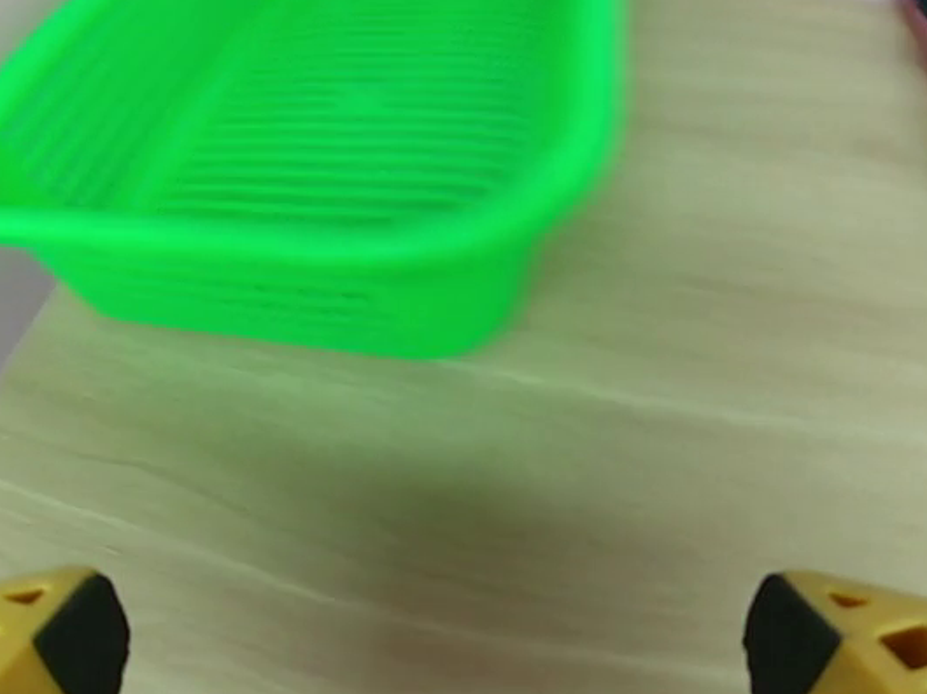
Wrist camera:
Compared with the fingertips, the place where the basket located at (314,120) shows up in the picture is higher.
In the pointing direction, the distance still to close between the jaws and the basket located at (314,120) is 0.300 meters.
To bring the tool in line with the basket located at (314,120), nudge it left.
